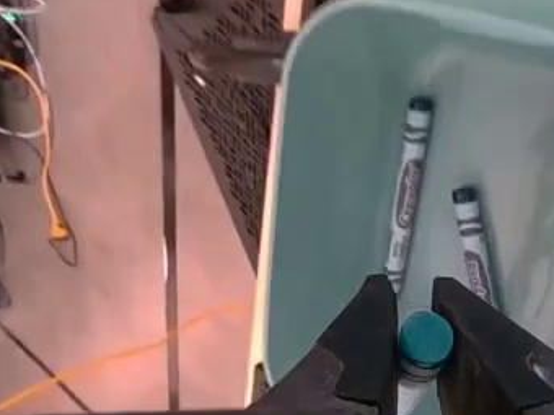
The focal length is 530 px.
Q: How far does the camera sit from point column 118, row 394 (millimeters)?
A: I'd estimate 2369 millimetres.
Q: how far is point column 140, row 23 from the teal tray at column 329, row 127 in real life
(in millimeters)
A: I'd say 1592 millimetres.
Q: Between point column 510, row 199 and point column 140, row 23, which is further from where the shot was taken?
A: My answer is point column 140, row 23.
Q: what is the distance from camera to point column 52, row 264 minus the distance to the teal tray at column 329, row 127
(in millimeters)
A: By about 2448 millimetres.
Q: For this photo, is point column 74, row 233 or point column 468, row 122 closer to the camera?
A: Point column 468, row 122 is closer.
